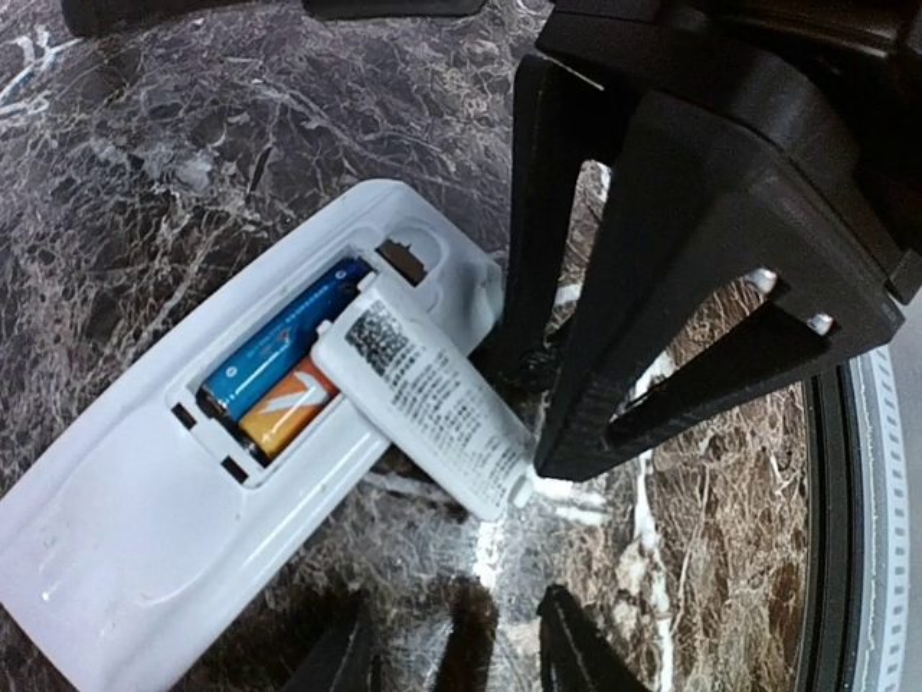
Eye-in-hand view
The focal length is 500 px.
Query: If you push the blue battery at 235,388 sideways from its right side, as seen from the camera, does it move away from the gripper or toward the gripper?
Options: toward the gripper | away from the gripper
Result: away from the gripper
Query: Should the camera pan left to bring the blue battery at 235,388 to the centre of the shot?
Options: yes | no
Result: yes
